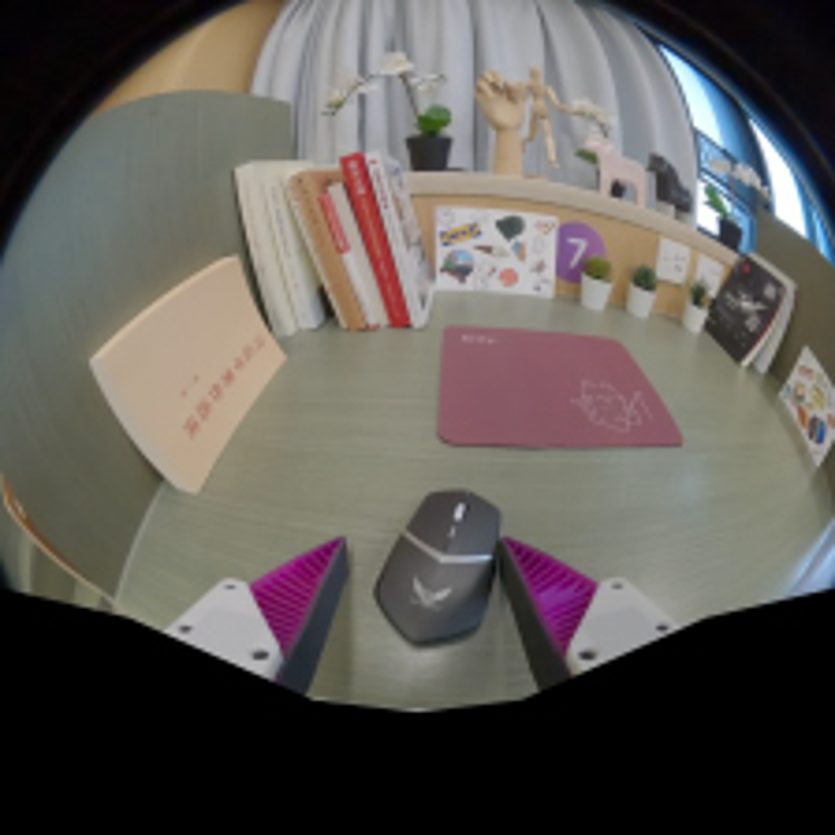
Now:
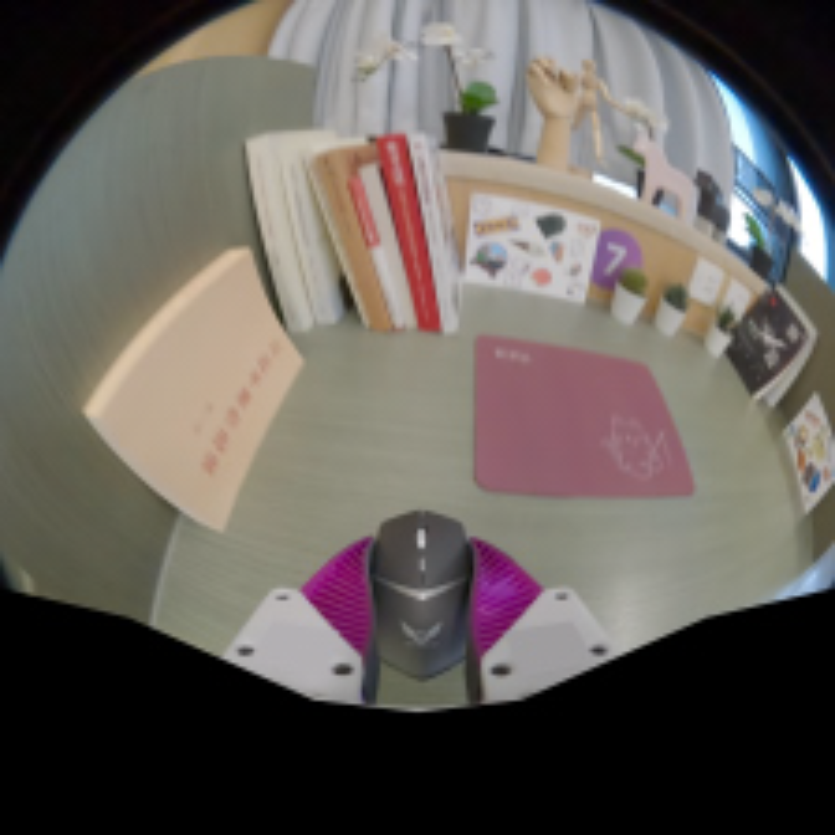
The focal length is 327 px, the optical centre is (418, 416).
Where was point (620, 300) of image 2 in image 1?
[587, 288]
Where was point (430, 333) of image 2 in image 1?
[401, 329]
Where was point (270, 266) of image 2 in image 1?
[257, 277]
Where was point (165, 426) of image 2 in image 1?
[156, 385]
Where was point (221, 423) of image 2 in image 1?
[205, 394]
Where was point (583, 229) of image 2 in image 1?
[542, 226]
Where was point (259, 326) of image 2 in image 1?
[244, 320]
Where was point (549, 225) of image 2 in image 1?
[509, 227]
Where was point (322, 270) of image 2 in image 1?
[302, 279]
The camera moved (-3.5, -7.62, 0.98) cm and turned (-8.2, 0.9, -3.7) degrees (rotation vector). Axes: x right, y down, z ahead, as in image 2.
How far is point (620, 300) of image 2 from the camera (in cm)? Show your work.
In image 1: (587, 288)
Lens distortion: too large to triangulate
Estimated depth ≈ 43.9 cm
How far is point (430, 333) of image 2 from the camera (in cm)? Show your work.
In image 1: (401, 329)
Lens distortion: small
With the camera's turn undone = (401, 329) rotated by (8.2, -0.9, 3.7) degrees = (402, 275)
Shift in y = 275 - 333 = -58 px
Pixels from centre = 275 - 416 = -141 px
Depth = (focal length · move down - pixels from centre · move ahead) / shift = (327 · (-7.62) - (-141) · 0.98) / (-58) = (-2491.74 - (-138.18)) / (-58) = -2353.56 / (-58) = 40.6 cm
